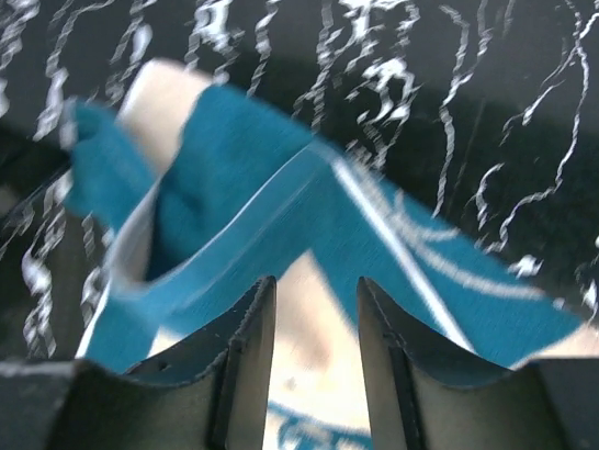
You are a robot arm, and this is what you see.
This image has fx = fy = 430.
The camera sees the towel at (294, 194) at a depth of 25.7 centimetres.
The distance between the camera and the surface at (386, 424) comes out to 8.5 centimetres.
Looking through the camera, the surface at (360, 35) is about 28.5 centimetres away.
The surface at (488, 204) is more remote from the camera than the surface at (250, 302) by 14.6 centimetres.
